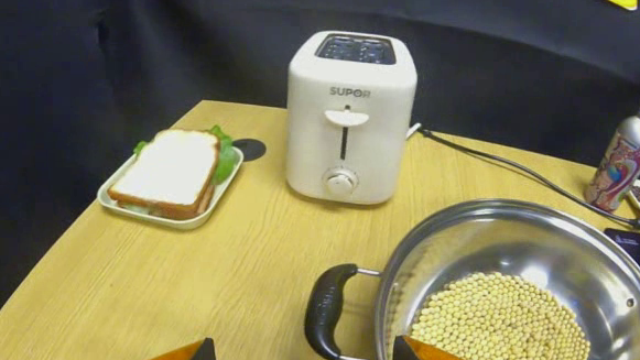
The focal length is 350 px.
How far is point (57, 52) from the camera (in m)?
0.44
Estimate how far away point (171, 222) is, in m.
0.31
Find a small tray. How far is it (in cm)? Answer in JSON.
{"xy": [104, 200], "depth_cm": 32.0}
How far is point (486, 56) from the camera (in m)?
0.52
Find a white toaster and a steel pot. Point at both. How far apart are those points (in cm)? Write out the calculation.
White toaster: pixel (348, 68), depth: about 29.8 cm
Steel pot: pixel (496, 236), depth: about 29.1 cm
Gap in the image plane: about 21.9 cm
Depth gap = 29.8 - 29.1 = 0.7 cm
Straight-line distance = sqrt(gap in the image plane^2 + depth gap^2) = sqrt(21.9^2 + 0.7^2) = 21.9 cm
